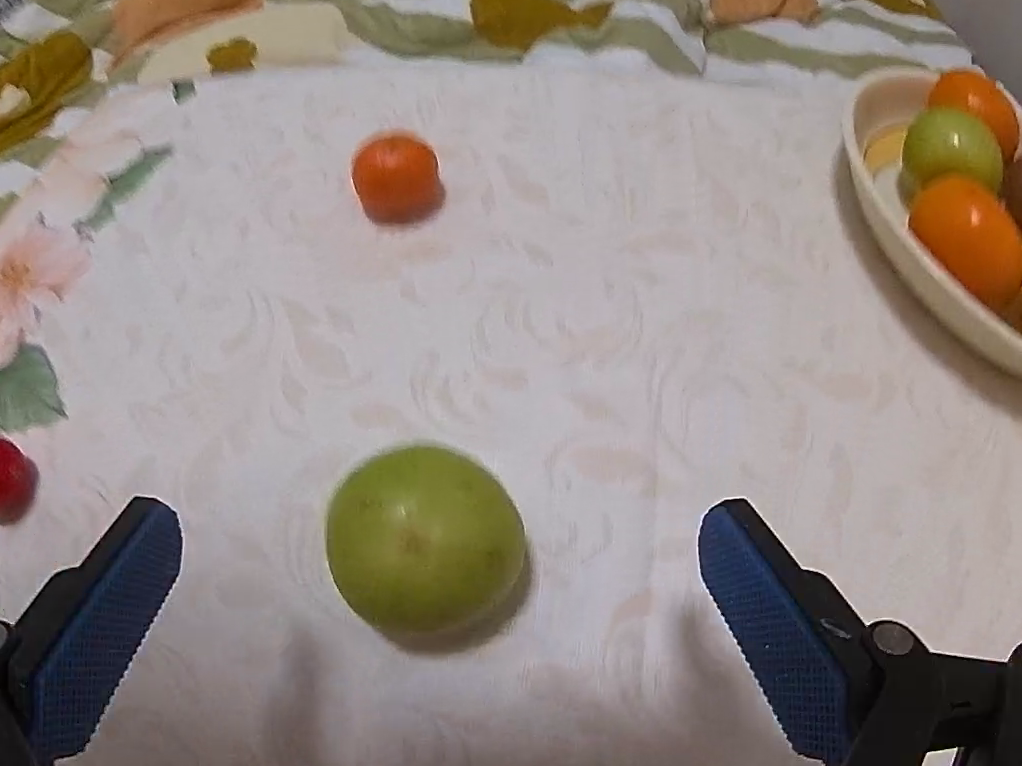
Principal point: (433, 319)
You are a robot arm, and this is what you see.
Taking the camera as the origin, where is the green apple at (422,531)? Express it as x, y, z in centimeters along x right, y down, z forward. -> -0.4, 4.6, 13.8
